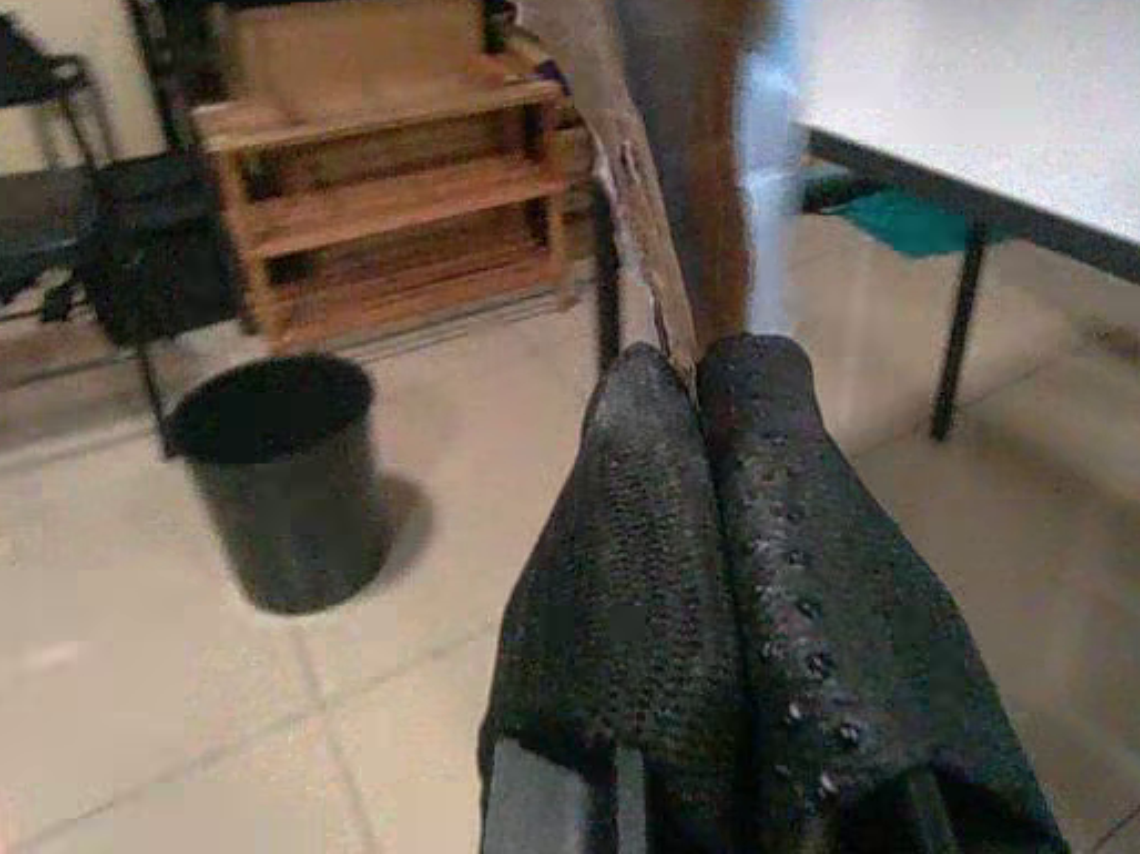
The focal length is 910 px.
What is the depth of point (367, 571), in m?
1.074
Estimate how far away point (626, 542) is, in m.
0.065
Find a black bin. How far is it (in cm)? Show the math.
Position in the image: (282, 475)
Edges: (212, 520), (372, 443)
Span in the image = sqrt((372 - 212)**2 + (520 - 443)**2) = 178 px
Physical span ~ 18.6 cm
Depth = focal length * physical span / span in the image = 910 * 18.6 / 178 = 95.1 cm
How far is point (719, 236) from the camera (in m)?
0.095
